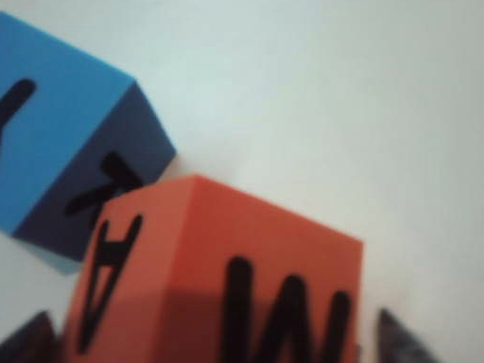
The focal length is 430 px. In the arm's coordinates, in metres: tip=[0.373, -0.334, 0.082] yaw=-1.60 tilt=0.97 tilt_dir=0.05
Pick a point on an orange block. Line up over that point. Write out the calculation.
Orange block: at (207, 283)
Where the gripper would land: (212, 326)
Error right in the image ~ 0.004 m
Error up in the image ~ 0.004 m
Image right, in the arm's axes = (cos(yaw), sin(yaw)) = (cos(-1.60), sin(-1.60)) = (-0.029, -1.000)
Image up, in the arm's axes = (-sin(yaw), cos(yaw)) = (1.000, -0.029)
Move = error right * image right + error up * image up = 0.004 * (-0.029, -1.000) + 0.004 * (1.000, -0.029) = (0.004, -0.004) m
Goal = tip + move = (0.373, -0.334) + (0.004, -0.004) = (0.377, -0.338) m
Length of the move = sqrt(0.004**2 + (-0.004)**2) = 0.006 m
Already lined up (within 0.02 m)? 0.006 < 0.02, so yes
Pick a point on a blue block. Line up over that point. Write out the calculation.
Blue block: at (52, 133)
Where the gripper would land: (212, 326)
Error right in the image ~ -0.041 m
Error up in the image ~ 0.044 m
Image right, in the arm's axes = (cos(yaw), sin(yaw)) = (cos(-1.60), sin(-1.60)) = (-0.029, -1.000)
Image up, in the arm's axes = (-sin(yaw), cos(yaw)) = (1.000, -0.029)
Move = error right * image right + error up * image up = -0.041 * (-0.029, -1.000) + 0.044 * (1.000, -0.029) = (0.045, 0.040) m
Goal = tip + move = (0.373, -0.334) + (0.045, 0.040) = (0.418, -0.294) m
Length of the move = sqrt(0.045**2 + 0.040**2) = 0.060 m
Already lined up (within 0.02 m)? 0.060 >= 0.02, so no
